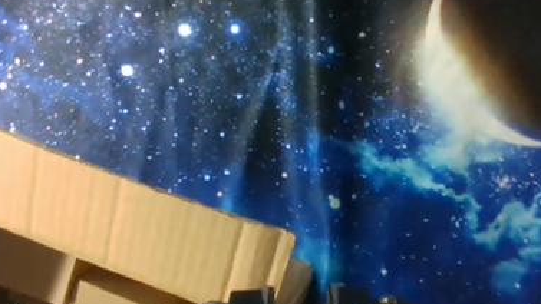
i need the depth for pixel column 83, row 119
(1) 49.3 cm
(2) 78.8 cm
1
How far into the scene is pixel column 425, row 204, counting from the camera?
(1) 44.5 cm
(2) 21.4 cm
1
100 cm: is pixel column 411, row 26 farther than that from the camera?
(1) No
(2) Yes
1
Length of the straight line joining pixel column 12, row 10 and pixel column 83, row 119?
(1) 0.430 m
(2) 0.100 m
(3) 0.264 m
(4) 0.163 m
2
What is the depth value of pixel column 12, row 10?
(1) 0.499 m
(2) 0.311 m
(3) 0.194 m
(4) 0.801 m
1
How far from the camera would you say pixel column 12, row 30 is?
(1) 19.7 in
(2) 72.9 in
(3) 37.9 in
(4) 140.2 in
1
